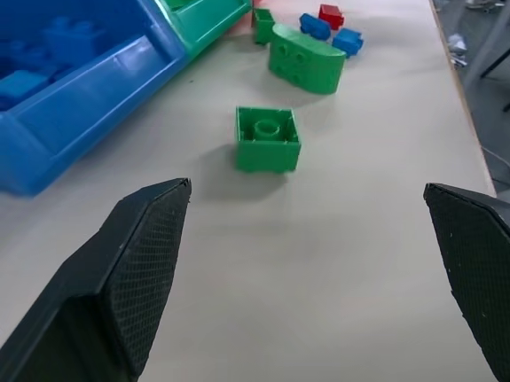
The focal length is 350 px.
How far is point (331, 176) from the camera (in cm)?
19.4
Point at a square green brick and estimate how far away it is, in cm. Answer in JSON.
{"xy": [267, 136], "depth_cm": 17.7}
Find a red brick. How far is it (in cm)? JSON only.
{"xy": [332, 16], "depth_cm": 34.1}
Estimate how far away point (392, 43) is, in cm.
35.4
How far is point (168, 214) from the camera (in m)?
0.084
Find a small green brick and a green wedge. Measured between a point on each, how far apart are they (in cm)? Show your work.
Small green brick: pixel (262, 25), depth ≈ 28.9 cm
Green wedge: pixel (307, 57), depth ≈ 24.4 cm
Offset in the image plane ≈ 5.4 cm
Depth offset = 28.9 - 24.4 = 4.5 cm
Distance = √(offset in the image plane² + depth offset²) = √(5.4² + 4.5²) = 7.0 cm
